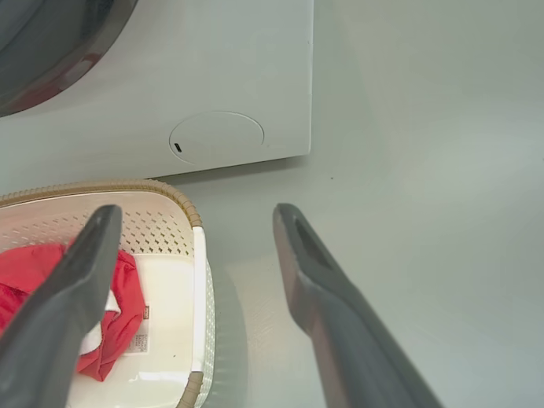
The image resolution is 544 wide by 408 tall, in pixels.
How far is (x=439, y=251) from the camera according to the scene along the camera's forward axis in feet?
1.482

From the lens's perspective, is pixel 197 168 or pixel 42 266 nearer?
pixel 42 266

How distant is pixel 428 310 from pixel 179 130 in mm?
322

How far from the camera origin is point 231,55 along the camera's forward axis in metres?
0.344

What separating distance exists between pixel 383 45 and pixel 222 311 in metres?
0.460

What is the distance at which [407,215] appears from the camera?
476 mm

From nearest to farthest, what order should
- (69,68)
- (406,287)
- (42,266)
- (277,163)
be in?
(69,68) < (42,266) < (406,287) < (277,163)

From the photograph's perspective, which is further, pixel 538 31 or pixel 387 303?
pixel 538 31

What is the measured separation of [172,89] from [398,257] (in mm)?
301

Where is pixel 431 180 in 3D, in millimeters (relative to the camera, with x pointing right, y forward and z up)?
(188, 495, 28)

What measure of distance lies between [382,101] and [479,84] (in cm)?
12.5

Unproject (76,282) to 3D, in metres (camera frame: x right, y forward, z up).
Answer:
(-0.040, 0.075, -0.016)

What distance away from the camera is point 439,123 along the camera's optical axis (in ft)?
1.757

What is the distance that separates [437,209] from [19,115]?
0.469 m

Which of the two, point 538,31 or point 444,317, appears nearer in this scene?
point 444,317

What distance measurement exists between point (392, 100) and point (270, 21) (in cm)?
29.2

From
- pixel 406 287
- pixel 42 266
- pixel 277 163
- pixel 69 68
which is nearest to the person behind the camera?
pixel 69 68

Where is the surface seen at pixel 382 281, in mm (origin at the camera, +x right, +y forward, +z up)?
(117, 440, -84)

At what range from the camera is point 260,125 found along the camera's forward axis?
1.409 ft

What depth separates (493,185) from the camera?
484mm

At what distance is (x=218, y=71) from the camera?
0.356 m

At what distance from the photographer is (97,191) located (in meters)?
0.358

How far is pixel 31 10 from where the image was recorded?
25.2 centimetres
